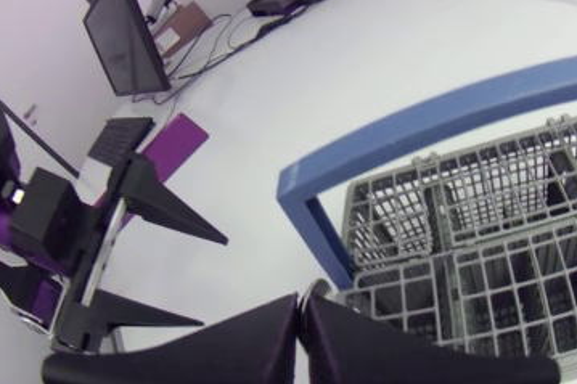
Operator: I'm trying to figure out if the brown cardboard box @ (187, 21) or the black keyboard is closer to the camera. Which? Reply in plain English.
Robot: The black keyboard is in front.
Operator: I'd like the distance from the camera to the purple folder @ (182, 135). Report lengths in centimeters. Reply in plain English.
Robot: I'd say 77.6 cm.
